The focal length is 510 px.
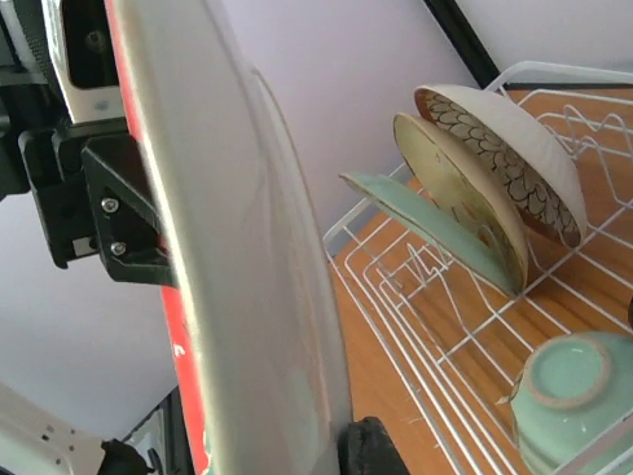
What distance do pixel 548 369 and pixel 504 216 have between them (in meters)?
0.122

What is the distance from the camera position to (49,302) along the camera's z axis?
0.786 meters

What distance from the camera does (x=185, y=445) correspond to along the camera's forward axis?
0.725 metres

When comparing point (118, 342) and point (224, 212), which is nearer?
point (224, 212)

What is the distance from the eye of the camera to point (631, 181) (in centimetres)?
49.8

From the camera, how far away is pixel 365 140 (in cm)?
86.1

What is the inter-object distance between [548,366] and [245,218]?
31.0 cm

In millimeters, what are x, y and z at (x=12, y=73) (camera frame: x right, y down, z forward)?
(-164, -88, 275)

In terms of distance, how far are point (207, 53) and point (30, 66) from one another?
24.7 cm

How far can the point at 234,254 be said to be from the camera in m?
0.068

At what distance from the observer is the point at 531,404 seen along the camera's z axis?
0.317 m

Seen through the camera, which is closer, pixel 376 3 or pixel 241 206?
pixel 241 206

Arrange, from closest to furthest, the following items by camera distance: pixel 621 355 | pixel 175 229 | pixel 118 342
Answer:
pixel 175 229
pixel 621 355
pixel 118 342

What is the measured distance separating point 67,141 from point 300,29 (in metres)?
0.644

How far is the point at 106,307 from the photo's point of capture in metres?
0.813

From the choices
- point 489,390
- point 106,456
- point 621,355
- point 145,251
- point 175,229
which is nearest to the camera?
point 175,229

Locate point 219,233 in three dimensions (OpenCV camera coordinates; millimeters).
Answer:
(-13, 0, 66)

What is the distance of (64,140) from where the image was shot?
0.681ft

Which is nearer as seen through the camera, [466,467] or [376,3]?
[466,467]

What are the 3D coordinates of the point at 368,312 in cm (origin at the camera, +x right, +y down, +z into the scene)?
(6.7, 9.7, 64.9)

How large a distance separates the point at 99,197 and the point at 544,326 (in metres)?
0.391

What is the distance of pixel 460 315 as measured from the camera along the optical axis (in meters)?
0.520

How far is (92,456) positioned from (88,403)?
0.364 m
